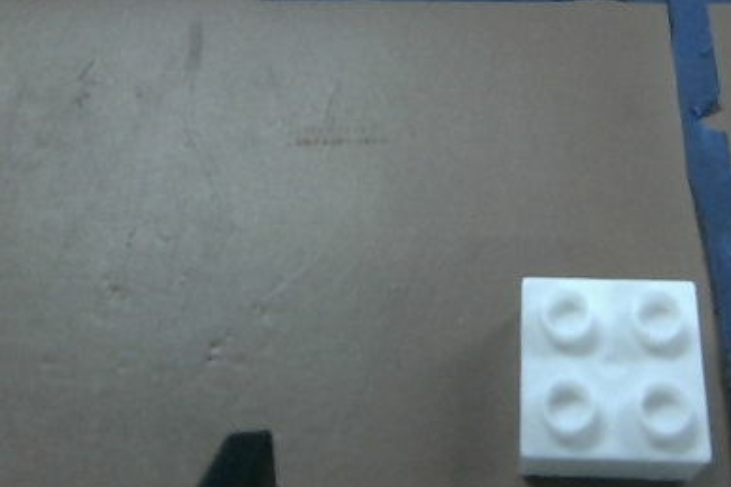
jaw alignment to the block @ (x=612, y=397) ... right by 1.2 cm, up by 1.4 cm
